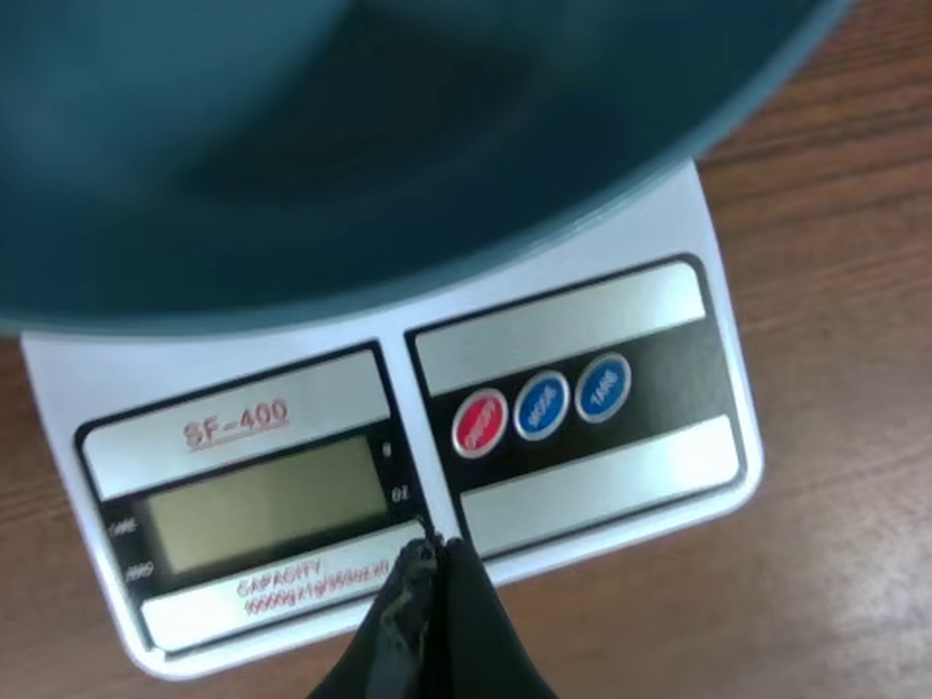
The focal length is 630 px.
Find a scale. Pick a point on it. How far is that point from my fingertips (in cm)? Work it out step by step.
Where the fingertips would meet: pixel (445, 573), depth ≈ 9.5 cm
Scale: pixel (517, 414), depth ≈ 14.1 cm
Forward = object depth − fingertip depth = 14.1 − 9.5 = 4.6 cm
Right of the fingertips ≈ 1.6 cm
Down from the fingertips ≈ -1.9 cm
Straight-line distance = √(forward² + right² + down²) = √(4.6² + 1.6² + (-1.9)²) = 5.2 cm
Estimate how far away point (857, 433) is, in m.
0.164
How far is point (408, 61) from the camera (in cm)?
12.4
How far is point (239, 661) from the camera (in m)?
0.143
